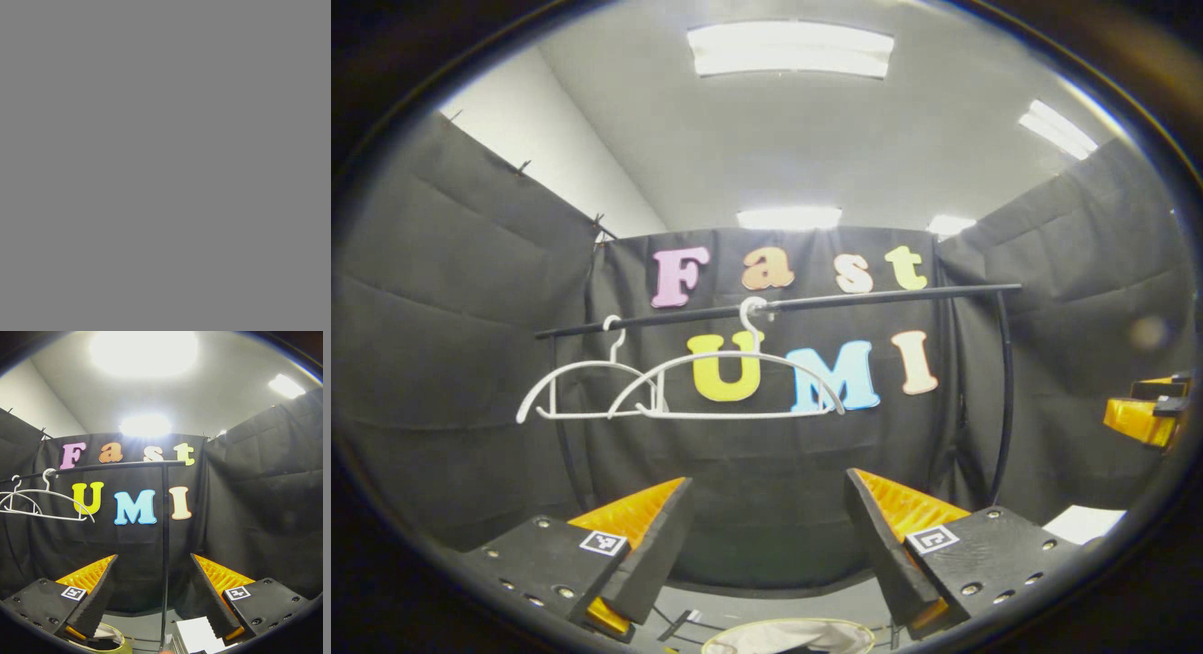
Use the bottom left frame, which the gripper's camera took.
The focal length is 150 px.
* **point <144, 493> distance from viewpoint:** 1170 millimetres
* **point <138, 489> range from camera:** 1176 millimetres
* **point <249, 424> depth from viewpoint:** 807 millimetres
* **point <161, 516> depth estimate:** 1131 millimetres
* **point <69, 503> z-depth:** 1064 millimetres
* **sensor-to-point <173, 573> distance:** 1032 millimetres
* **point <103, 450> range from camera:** 1239 millimetres
